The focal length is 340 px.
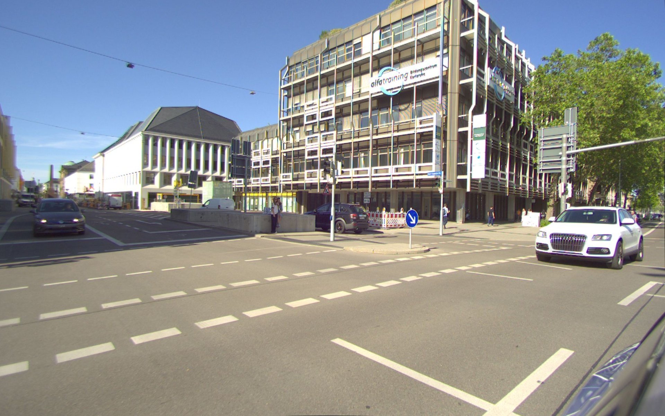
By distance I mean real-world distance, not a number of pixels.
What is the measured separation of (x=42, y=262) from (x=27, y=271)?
48.0 inches

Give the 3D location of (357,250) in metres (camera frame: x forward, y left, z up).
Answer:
(11.11, -0.95, -1.45)

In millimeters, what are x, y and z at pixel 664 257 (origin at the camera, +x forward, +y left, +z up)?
(11138, -10887, -1671)

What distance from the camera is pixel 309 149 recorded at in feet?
134

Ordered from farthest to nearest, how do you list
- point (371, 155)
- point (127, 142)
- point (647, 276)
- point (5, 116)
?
1. point (127, 142)
2. point (5, 116)
3. point (371, 155)
4. point (647, 276)

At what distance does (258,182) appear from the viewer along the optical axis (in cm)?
5288

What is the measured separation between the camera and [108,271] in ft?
25.1

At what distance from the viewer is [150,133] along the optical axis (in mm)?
60424

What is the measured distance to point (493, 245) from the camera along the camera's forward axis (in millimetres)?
14188

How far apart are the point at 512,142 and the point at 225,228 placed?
31986mm

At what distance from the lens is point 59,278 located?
23.0 feet

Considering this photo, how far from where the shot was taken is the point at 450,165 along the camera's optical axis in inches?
1173

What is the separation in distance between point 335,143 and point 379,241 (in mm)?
24883

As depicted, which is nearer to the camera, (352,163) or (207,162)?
(352,163)

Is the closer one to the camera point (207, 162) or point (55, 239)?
point (55, 239)

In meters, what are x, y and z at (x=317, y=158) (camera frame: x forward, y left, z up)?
(44.56, 1.37, 5.70)

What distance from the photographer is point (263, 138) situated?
52709 millimetres

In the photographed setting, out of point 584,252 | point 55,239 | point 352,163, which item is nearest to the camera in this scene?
point 584,252

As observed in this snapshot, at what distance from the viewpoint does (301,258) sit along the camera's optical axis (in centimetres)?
930

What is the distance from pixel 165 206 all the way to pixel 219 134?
27934 millimetres

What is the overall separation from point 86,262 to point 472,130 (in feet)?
92.9

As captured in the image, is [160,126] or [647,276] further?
[160,126]

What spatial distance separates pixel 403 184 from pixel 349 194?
19.0 m
